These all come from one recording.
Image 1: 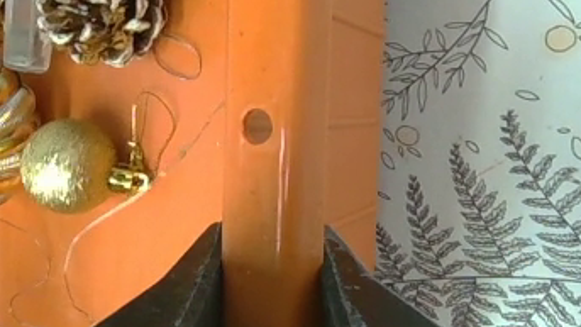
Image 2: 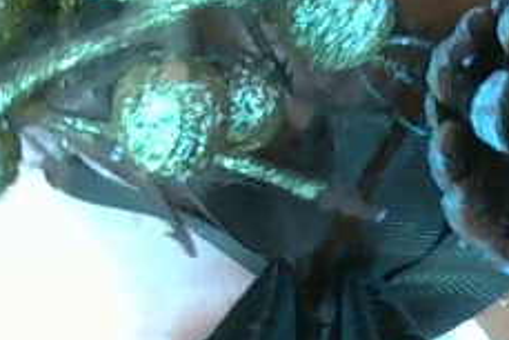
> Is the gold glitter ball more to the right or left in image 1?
left
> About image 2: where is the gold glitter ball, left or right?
left
